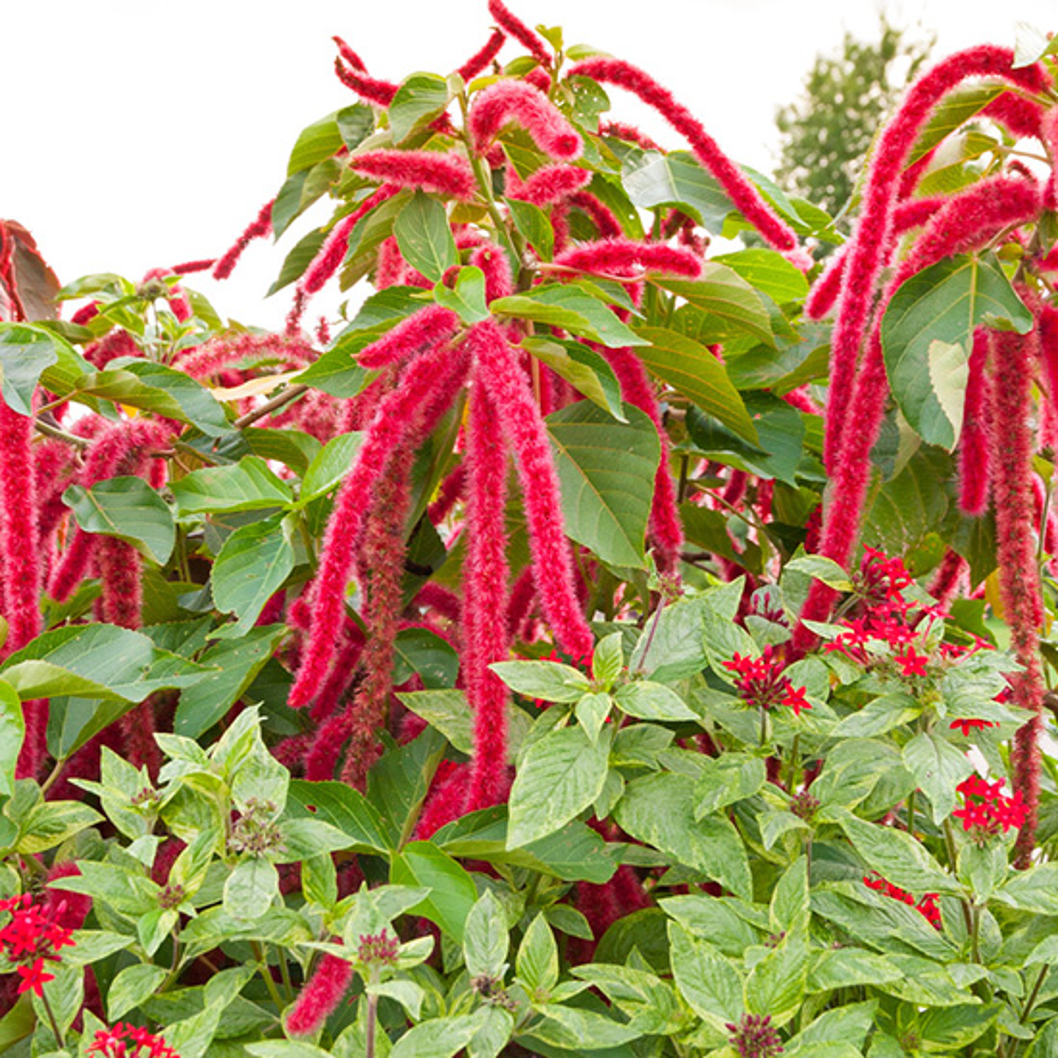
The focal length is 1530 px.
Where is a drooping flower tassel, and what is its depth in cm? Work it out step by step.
Pixel: (487, 595)
Opposite edges: (476, 372), (487, 806)
Size in pixels = sqrt((487 - 476)^2 + (806 - 372)^2) = 434 px
Real size: about 26.7 cm
Depth = focal length * real size / size in pixels = 1530 * 26.7 / 434 = 94.1 cm
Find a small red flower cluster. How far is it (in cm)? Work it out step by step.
Pixel: (766, 683)
Opposite edges: (730, 660), (808, 708)
Size in pixels = sqrt((808 - 730)^2 + (708 - 660)^2) = 92 px
Real size: about 5.7 cm
Depth = focal length * real size / size in pixels = 1530 * 5.7 / 92 = 94.8 cm
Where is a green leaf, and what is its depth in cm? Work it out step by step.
Pixel: (943, 339)
Opposite edges: (912, 428), (974, 256)
Size in pixels = sqrt((974 - 912)^2 + (428 - 256)^2) = 183 px
Real size: about 12.2 cm
Depth = focal length * real size / size in pixels = 1530 * 12.2 / 183 = 102.0 cm
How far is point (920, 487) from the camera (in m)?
1.24
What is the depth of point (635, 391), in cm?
109.7
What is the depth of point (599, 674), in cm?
90.5
